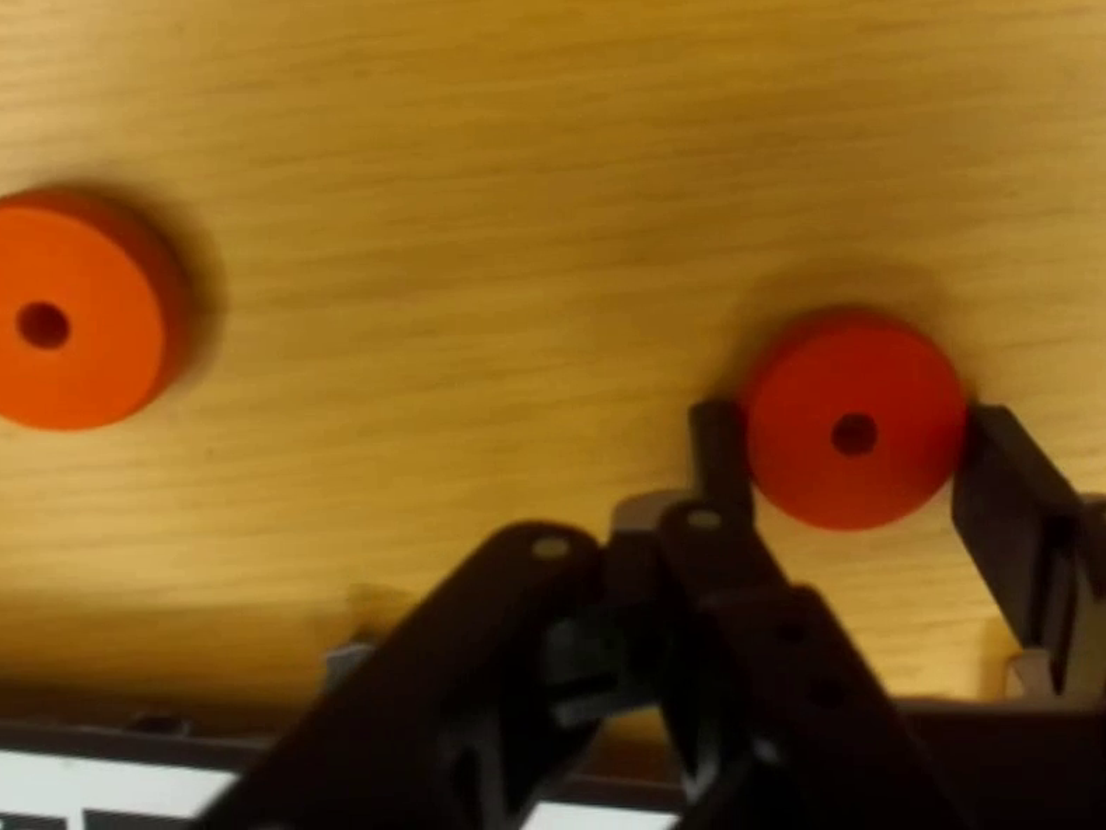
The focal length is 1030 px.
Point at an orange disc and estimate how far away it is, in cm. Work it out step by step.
Position in the image: (55, 292)
Edge pixels: (54, 189), (54, 428)
Span in the image = 428 - 189 = 239 px
Physical span ~ 3.7 cm
Distance = focal length * physical span / span in the image = 1030 * 3.7 / 239 = 15.9 cm
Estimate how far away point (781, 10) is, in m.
0.151
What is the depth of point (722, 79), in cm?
15.4
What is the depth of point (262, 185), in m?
0.157
